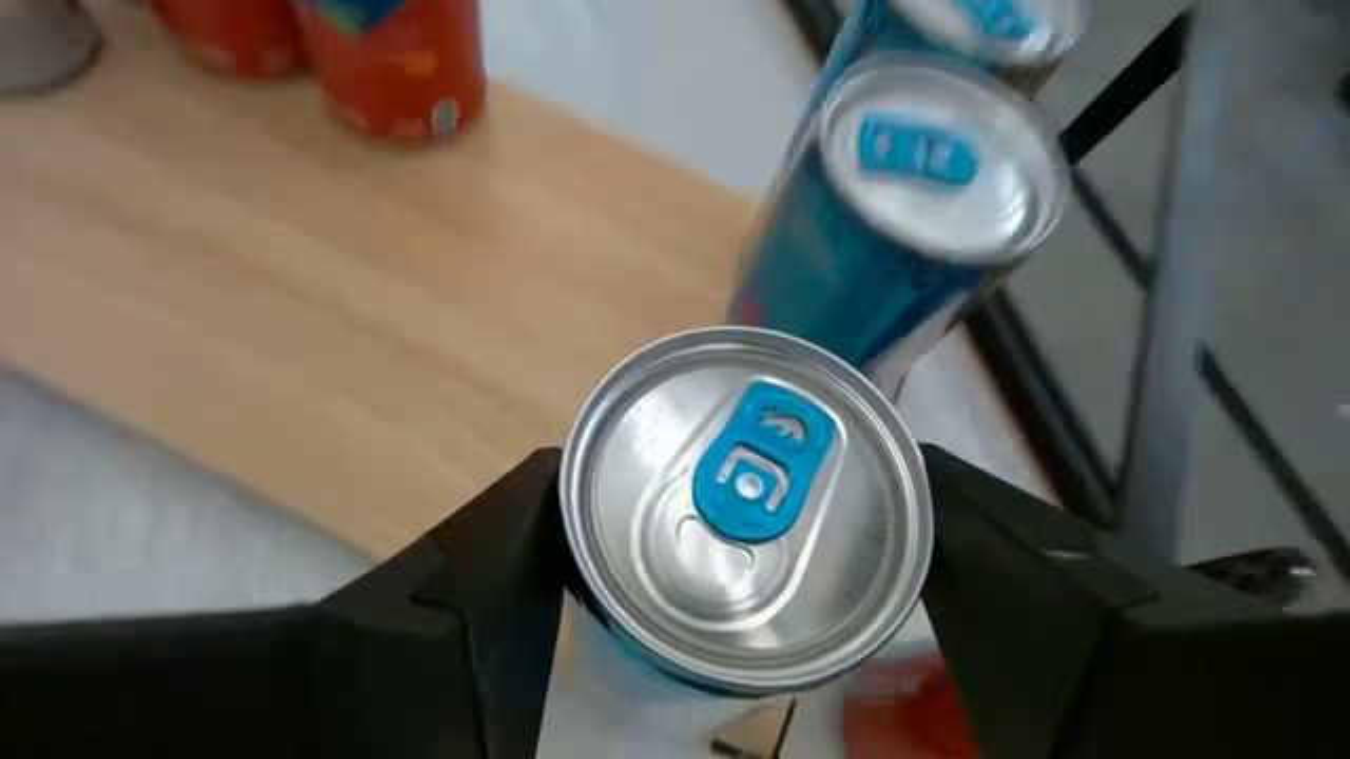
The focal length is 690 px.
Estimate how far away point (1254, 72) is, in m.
2.03
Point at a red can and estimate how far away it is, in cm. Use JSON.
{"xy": [395, 49], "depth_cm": 23.3}
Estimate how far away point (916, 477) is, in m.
0.10
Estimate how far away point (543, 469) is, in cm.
9.8
